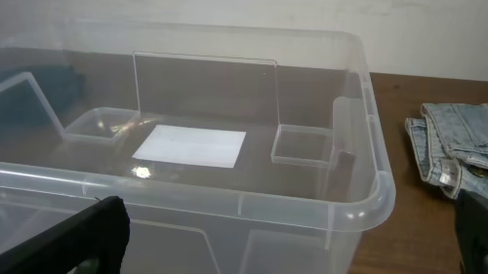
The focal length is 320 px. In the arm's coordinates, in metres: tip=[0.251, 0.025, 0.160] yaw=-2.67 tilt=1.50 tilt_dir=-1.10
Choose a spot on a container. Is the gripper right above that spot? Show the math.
Container: pixel (208, 122)
Going straight down, the gripper lands: below the picture
Gap right in the picture ≈ -0.096 m
Gap up in the picture ≈ 0.304 m
Picture right, in the arm's axes = (cos(yaw), sin(yaw)) = (cos(-2.67), sin(-2.67)) = (-0.891, -0.454)
Picture up, in the arm's axes = (-sin(yaw), cos(yaw)) = (0.454, -0.891)
Move = gap right * picture right + gap up * picture up = -0.096 * (-0.891, -0.454) + 0.304 * (0.454, -0.891) = (0.224, -0.227) m
Target = tip + move = (0.251, 0.025) + (0.224, -0.227) = (0.475, -0.202) m
Length of the move = sqrt(0.224^2 + (-0.227)^2) = 0.319 m
Lined up (within 0.02 m)? 0.319 >= 0.02, so no
